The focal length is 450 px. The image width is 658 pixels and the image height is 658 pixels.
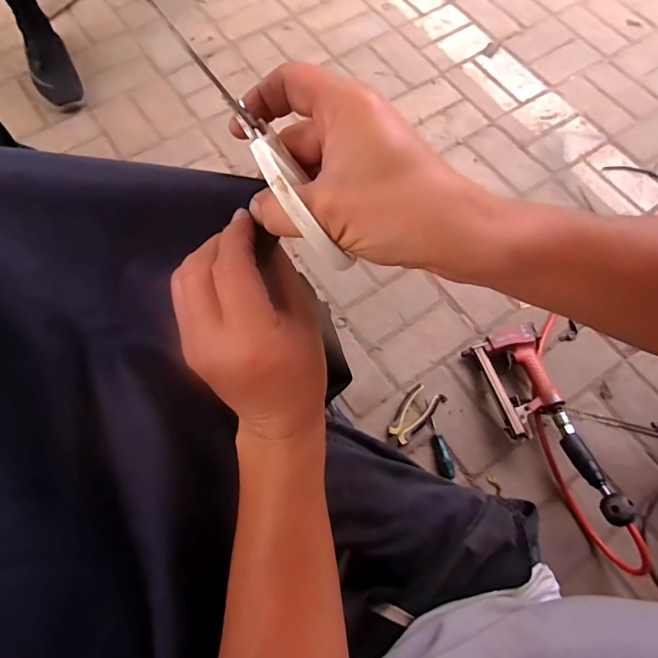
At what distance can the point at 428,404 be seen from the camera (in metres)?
0.841

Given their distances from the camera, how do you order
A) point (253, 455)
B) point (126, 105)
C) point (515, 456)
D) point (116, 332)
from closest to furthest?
point (253, 455), point (116, 332), point (515, 456), point (126, 105)

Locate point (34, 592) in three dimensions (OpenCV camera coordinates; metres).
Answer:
(-0.203, 0.181, 0.312)

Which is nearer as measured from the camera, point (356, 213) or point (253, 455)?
point (356, 213)

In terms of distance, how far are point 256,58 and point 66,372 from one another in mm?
1111

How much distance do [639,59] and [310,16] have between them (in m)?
0.863

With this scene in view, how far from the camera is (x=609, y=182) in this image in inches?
40.17

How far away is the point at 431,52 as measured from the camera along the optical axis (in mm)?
1163

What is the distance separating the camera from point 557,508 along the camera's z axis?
2.530 feet

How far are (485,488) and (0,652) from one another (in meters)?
0.697

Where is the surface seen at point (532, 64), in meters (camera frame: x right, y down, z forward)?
(0.521, -0.676, 1.159)

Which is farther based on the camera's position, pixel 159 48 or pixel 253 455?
pixel 159 48

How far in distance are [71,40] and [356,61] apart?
29.14 inches

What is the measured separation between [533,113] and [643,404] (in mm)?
714

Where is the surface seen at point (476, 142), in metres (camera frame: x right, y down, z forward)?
(0.353, -0.446, 1.087)

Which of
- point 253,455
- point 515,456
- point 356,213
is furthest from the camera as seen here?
point 515,456

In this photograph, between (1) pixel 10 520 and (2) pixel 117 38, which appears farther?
(2) pixel 117 38

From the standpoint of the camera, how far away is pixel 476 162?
1.049 metres

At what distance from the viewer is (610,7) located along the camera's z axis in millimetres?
1240

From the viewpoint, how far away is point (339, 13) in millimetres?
1214

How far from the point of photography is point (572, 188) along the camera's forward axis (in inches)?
39.89

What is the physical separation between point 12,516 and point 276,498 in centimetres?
21.1

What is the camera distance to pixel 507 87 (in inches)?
44.28
